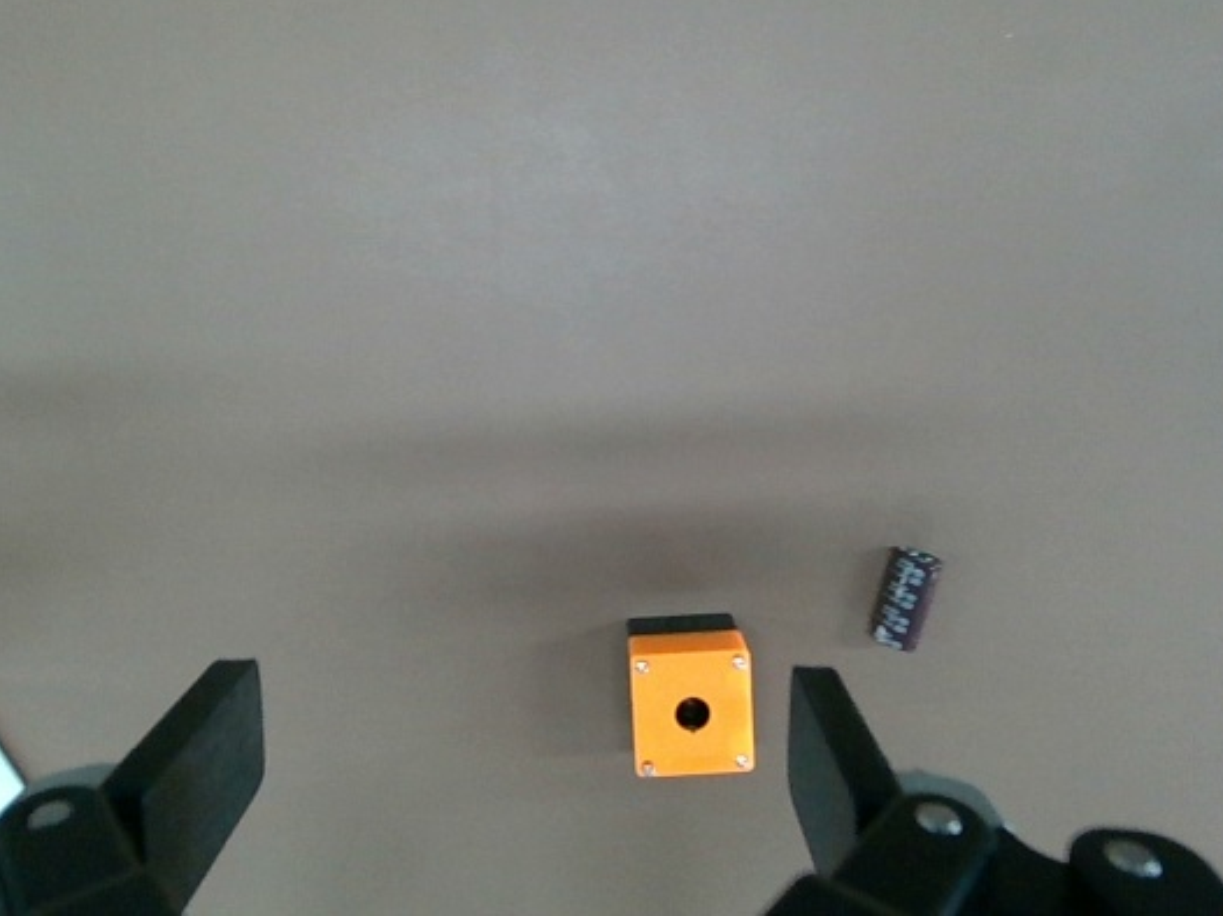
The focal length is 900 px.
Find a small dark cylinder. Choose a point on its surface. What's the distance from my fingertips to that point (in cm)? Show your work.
Where the fingertips would meet: pixel (535, 689), depth ≈ 16.4 cm
Small dark cylinder: pixel (910, 596), depth ≈ 57.6 cm
Forward = object depth − fingertip depth = 57.6 − 16.4 = 41.2 cm
Right of the fingertips ≈ 21.4 cm
Down from the fingertips ≈ 9.1 cm
Total distance = √(forward² + right² + down²) = √(41.2² + 21.4² + 9.1²) = 47.3 cm
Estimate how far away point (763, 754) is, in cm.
61.3
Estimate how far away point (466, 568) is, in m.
0.600
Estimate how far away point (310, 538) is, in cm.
59.8
